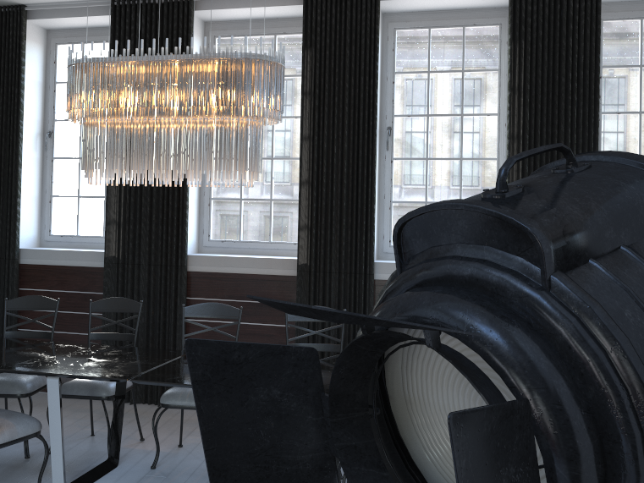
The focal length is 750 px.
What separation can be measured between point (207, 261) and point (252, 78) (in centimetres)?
238

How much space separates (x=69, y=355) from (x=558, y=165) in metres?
3.99

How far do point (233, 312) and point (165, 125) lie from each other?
1471 mm

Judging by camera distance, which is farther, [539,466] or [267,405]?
[267,405]

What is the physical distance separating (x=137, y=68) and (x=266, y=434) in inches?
141

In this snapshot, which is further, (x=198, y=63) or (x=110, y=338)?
(x=110, y=338)

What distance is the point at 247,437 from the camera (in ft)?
2.12

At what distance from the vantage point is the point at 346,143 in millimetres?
5633

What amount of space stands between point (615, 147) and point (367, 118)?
6.07ft

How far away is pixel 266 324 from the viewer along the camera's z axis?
5893 mm

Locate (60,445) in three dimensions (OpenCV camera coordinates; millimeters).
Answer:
(-1360, 1059, 3902)

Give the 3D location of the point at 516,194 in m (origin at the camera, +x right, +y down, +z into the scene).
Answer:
(0.16, -0.04, 0.64)

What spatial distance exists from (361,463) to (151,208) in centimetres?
558

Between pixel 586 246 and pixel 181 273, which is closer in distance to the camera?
pixel 586 246

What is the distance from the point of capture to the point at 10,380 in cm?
466

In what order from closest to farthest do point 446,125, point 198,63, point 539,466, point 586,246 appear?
point 539,466, point 586,246, point 198,63, point 446,125

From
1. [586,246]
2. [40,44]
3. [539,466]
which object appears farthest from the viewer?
[40,44]

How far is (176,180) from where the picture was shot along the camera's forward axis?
398cm

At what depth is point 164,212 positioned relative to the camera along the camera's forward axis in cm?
597

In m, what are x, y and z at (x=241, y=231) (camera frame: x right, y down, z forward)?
(-0.68, -0.09, 6.29)

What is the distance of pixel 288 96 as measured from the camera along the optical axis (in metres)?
6.19

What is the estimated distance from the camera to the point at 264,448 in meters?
0.65

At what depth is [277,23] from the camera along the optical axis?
20.3 ft
